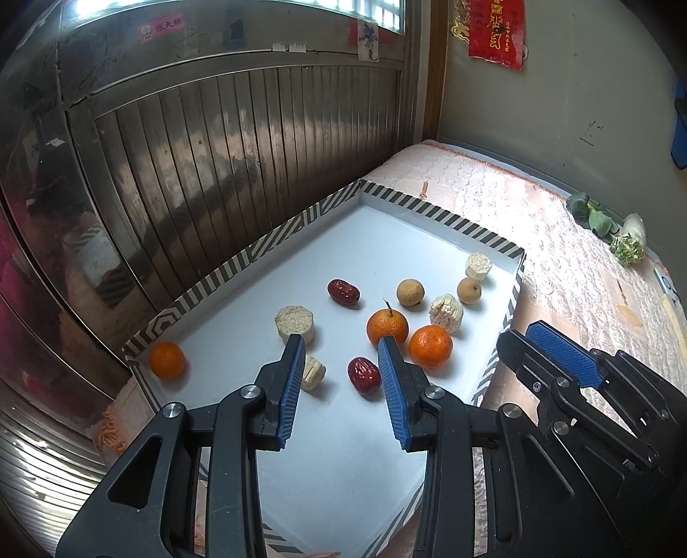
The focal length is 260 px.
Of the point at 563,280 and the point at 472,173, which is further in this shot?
the point at 472,173

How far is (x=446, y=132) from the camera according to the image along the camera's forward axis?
68.8 cm

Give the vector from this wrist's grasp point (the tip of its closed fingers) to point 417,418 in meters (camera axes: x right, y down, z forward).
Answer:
(0.023, 0.006, -0.061)

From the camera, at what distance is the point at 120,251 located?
17.4cm

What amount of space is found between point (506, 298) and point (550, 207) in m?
0.34

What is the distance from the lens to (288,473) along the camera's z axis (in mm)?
135

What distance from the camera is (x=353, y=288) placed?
8.84 inches

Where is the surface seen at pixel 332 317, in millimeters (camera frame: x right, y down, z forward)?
(-6, 31, 223)

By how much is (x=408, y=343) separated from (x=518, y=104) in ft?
2.54

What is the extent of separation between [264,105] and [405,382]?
12.43 inches

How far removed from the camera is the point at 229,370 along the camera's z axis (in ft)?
0.61

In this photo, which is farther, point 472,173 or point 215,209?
point 472,173

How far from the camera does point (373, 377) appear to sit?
169 millimetres

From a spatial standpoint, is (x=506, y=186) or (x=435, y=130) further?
(x=435, y=130)

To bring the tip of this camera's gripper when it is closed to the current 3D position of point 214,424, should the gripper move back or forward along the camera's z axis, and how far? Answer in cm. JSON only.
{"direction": "back", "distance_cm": 6.9}

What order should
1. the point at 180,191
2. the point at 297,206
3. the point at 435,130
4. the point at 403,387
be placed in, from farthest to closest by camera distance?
the point at 435,130, the point at 297,206, the point at 180,191, the point at 403,387

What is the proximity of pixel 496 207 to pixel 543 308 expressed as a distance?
0.22 metres

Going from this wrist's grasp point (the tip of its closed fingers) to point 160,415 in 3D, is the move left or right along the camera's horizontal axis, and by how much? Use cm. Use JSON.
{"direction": "left", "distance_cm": 5.5}

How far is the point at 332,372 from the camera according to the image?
18.8 centimetres

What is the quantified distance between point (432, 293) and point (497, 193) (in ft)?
1.04

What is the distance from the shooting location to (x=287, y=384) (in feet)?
0.27

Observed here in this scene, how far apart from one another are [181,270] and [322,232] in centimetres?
16.8

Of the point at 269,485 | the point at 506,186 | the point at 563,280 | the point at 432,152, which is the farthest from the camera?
the point at 432,152

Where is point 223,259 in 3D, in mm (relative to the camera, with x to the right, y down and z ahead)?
(-146, -27, 308)

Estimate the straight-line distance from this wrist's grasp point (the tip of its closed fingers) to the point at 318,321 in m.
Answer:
0.09

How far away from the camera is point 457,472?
0.148 ft

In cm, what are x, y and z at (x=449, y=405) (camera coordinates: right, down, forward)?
(3.4, 3.8, 6.9)
